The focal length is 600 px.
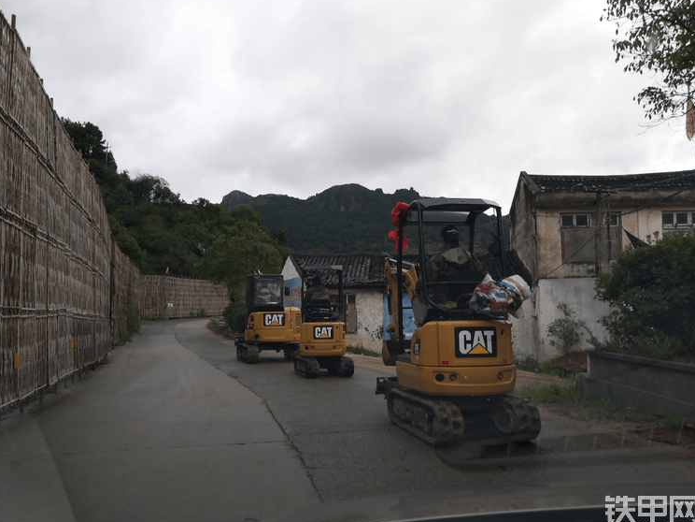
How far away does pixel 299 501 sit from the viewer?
479 cm

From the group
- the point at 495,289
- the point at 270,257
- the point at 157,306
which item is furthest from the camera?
the point at 157,306

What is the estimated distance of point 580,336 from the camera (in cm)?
1718

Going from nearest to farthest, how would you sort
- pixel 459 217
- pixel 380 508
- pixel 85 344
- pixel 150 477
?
pixel 380 508 → pixel 150 477 → pixel 459 217 → pixel 85 344

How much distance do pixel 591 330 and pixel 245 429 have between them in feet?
42.3

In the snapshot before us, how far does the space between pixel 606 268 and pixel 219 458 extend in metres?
15.5

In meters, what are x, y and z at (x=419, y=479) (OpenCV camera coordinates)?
(0.66, 1.98, 5.40)

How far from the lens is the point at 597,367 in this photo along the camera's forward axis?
9.73m

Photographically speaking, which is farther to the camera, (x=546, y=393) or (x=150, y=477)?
(x=546, y=393)

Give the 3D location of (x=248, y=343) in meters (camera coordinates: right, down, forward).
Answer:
(-2.97, 2.49, 17.87)

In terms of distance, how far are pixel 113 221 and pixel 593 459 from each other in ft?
163

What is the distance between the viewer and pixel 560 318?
57.6 feet

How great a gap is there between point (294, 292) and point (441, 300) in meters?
22.3

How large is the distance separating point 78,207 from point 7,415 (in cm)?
577

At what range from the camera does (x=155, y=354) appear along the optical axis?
20.1m

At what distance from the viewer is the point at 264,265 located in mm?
37398

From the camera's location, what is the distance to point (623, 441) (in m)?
6.78

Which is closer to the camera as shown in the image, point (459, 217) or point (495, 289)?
point (495, 289)

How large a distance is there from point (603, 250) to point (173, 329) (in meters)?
24.5

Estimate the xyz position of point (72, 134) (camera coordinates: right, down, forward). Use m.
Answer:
(-27.10, -12.47, 58.48)

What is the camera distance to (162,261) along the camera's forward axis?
183 feet

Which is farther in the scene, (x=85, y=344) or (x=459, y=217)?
(x=85, y=344)

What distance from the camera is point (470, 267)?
7330 mm
